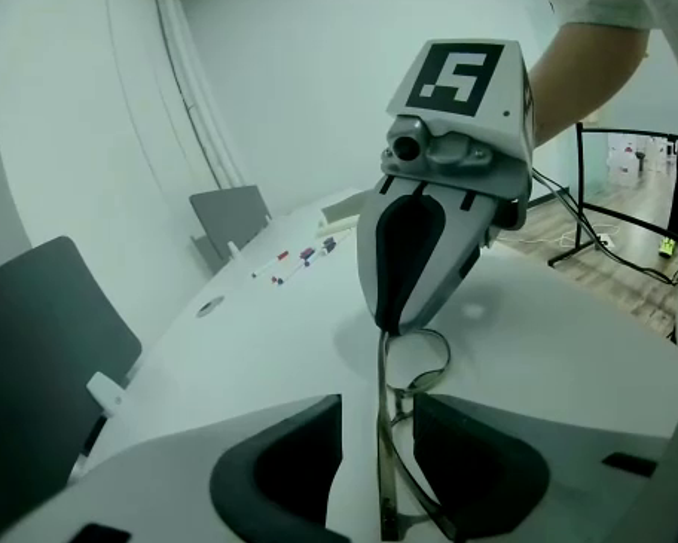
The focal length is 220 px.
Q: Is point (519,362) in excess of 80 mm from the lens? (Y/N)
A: Y
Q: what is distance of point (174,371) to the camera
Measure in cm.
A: 27.7 cm
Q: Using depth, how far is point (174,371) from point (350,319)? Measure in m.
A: 0.269 m
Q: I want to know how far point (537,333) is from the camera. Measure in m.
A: 0.122 m
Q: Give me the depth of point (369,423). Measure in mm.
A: 124 mm
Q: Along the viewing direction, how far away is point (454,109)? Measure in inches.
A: 4.1 in
